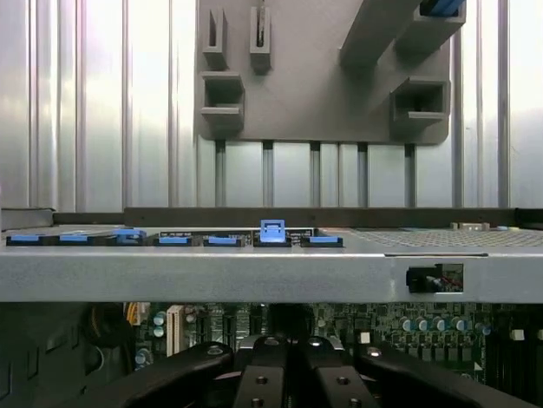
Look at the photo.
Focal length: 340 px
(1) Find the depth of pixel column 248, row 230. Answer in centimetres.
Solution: 26.8 centimetres
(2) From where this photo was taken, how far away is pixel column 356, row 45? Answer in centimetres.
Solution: 25.3 centimetres
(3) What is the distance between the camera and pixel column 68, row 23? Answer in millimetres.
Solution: 286 millimetres
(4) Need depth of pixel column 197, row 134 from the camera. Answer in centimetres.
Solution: 28.7 centimetres
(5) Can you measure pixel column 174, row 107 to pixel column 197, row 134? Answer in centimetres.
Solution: 3.0 centimetres
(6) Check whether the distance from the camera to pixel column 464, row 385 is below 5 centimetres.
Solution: no
